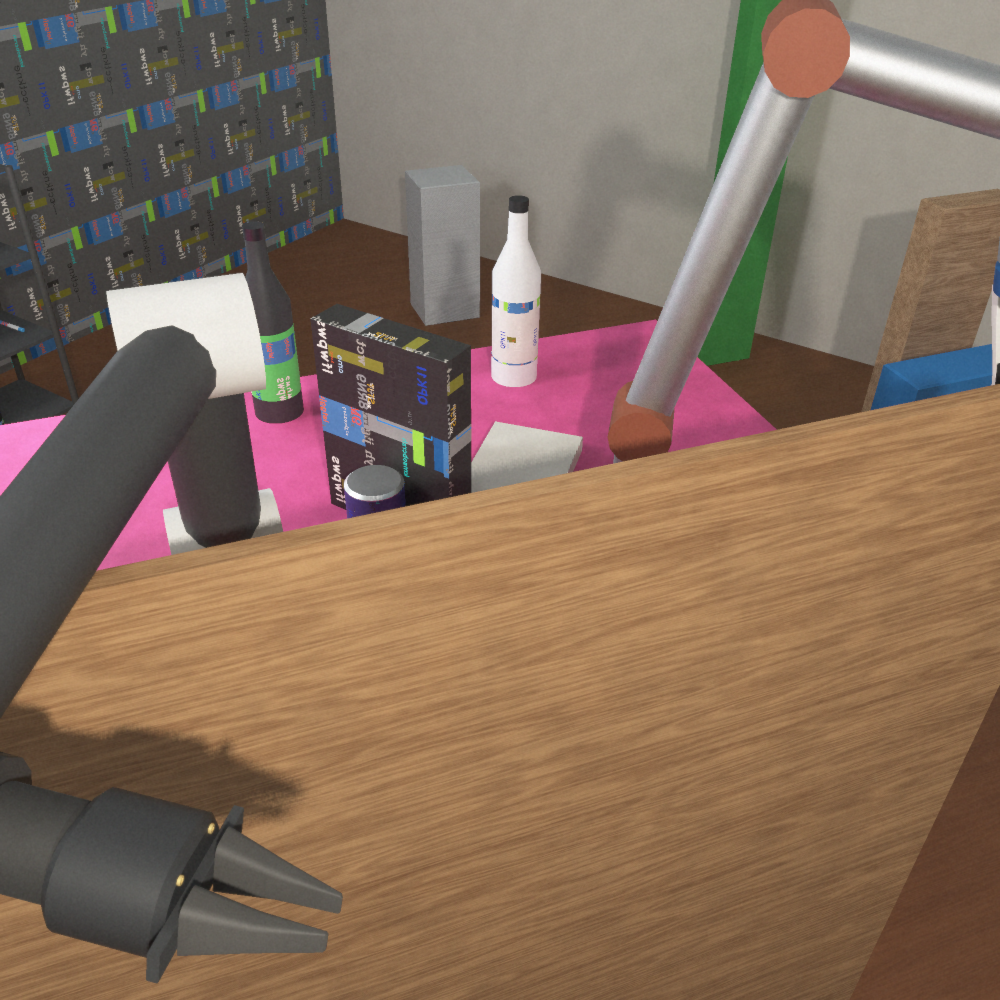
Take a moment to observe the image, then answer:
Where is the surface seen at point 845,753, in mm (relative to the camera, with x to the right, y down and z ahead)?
(409, 300, 1140)

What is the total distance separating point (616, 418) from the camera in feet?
3.814

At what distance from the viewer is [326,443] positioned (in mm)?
1264

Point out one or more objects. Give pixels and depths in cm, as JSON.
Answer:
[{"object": "bottle", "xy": [516, 303], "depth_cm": 149.9}]

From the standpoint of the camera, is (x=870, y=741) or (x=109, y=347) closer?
(x=870, y=741)

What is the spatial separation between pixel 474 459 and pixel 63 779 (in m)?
0.758

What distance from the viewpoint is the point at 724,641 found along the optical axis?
92.5cm

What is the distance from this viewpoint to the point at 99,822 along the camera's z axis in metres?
0.461

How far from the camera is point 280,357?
4.679ft

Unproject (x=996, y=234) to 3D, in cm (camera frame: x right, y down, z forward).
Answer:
(112.0, -59.9, 217.1)

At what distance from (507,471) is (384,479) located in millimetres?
224

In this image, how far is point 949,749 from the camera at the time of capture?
123.2 cm

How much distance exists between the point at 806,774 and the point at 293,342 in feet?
3.030

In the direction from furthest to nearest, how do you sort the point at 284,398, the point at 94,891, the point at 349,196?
1. the point at 349,196
2. the point at 284,398
3. the point at 94,891

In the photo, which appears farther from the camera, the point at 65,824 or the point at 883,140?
the point at 883,140

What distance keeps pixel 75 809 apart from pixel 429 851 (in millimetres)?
539

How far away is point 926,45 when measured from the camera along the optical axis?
89.1cm

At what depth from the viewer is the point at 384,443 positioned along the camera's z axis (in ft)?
3.943
